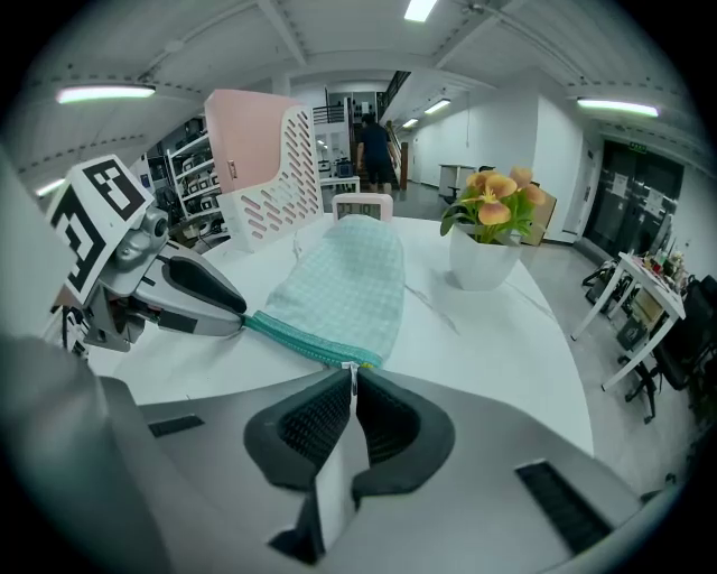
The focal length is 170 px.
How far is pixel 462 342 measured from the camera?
13.6 cm

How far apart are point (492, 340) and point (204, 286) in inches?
11.61

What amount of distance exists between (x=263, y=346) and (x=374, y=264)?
0.139 metres

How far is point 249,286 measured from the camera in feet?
0.743

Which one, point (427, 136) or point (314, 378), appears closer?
point (314, 378)

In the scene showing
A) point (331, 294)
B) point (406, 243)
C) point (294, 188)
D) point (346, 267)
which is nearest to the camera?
point (331, 294)

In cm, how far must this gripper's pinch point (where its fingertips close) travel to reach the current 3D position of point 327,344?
3.2

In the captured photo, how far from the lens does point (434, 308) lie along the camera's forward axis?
172mm

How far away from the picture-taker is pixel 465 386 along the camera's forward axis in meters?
0.105

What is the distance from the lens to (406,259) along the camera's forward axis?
25.6cm

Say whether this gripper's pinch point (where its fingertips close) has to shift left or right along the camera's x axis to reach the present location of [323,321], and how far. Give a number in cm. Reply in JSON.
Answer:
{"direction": "left", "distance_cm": 2.3}

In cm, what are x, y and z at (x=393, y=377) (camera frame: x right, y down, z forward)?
(2.2, 5.5, 9.2)

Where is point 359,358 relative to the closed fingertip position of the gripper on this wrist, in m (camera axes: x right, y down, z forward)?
(0.009, 0.004, 0.016)

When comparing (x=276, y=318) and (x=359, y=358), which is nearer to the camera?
(x=359, y=358)

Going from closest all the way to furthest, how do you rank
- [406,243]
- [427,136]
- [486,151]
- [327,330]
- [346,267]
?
[327,330]
[346,267]
[406,243]
[486,151]
[427,136]

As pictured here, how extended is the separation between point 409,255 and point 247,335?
0.251 m

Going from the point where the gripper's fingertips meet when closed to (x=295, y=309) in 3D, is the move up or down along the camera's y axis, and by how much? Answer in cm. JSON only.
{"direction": "up", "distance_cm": 2.9}

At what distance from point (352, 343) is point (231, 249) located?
15.25 inches

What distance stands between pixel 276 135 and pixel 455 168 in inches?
160.97

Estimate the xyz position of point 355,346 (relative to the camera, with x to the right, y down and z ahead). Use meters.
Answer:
(-0.001, 0.051, 0.132)

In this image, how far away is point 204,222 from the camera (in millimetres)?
2449

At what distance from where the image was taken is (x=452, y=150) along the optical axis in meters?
2.964

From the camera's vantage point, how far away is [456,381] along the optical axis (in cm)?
10.9

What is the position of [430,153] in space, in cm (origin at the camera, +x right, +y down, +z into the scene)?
(198.3, -349.9, 363.7)

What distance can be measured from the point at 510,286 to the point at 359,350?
0.750 feet

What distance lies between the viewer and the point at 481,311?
163 millimetres

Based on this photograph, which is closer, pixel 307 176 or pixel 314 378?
pixel 314 378
